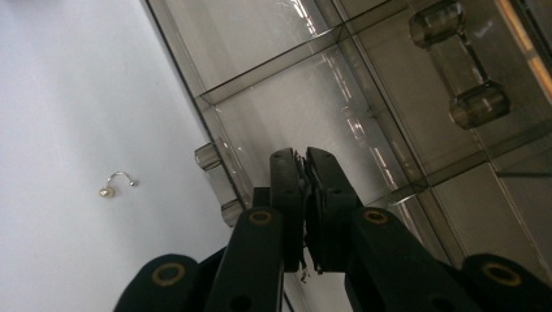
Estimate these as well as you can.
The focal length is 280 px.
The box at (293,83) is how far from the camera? about 130 mm
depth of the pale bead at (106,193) about 132 mm
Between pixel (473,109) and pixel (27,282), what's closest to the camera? pixel (473,109)
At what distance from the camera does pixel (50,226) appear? about 133 mm
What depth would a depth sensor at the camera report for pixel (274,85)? about 131 mm
